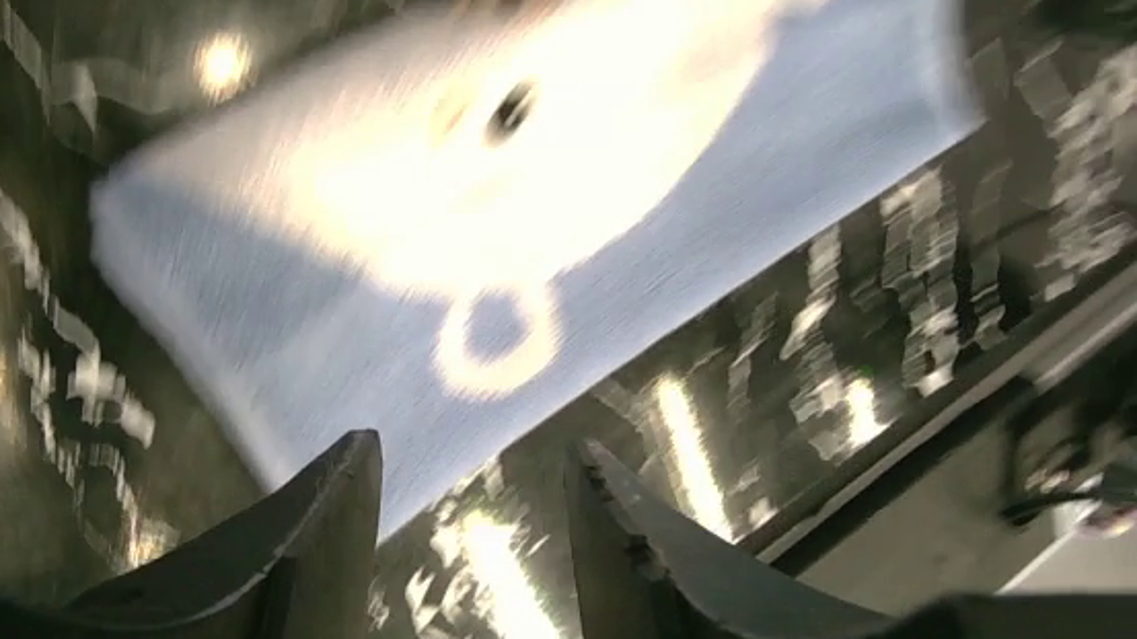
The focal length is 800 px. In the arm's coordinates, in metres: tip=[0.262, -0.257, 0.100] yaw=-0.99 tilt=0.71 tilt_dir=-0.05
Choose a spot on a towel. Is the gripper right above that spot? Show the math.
Towel: at (471, 202)
Where the gripper would land: (354, 353)
Offset right in the image ≈ 0.032 m
Offset up in the image ≈ 0.038 m
Image right, in the arm's axes = (cos(yaw), sin(yaw)) = (cos(-0.99), sin(-0.99)) = (0.549, -0.836)
Image up, in the arm's axes = (-sin(yaw), cos(yaw)) = (0.836, 0.549)
Move = offset right × image right + offset up × image up = 0.032 × (0.549, -0.836) + 0.038 × (0.836, 0.549) = (0.049, -0.006) m
Goal = tip + move = (0.262, -0.257) + (0.049, -0.006) = (0.311, -0.263) m
Length of the move = √(0.049² + (-0.006)²) = 0.049 m
Lined up (within 0.02 m)? 0.049 ≥ 0.02, so no
